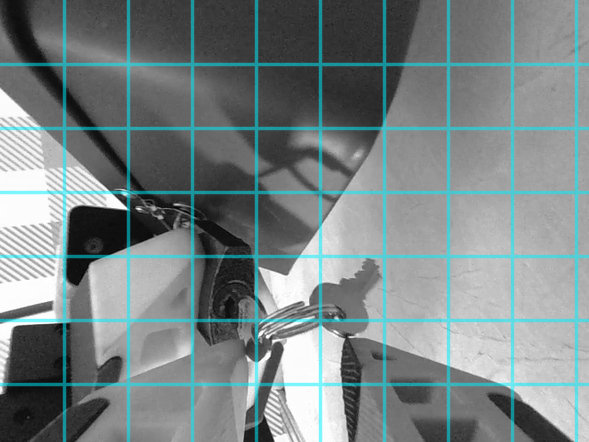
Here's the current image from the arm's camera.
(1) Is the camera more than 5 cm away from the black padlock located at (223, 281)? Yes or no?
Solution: yes
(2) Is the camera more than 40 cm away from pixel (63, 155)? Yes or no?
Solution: yes
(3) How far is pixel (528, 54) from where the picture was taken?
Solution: ~11 cm
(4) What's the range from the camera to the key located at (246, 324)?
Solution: ~10 cm
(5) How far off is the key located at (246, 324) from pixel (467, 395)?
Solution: ~6 cm
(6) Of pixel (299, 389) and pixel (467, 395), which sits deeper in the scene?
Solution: pixel (299, 389)
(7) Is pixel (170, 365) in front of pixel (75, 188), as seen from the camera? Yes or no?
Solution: yes
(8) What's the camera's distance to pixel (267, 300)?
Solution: ~11 cm
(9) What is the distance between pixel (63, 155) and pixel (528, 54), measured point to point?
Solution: ~66 cm
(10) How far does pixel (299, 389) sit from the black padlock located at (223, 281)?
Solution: ~44 cm
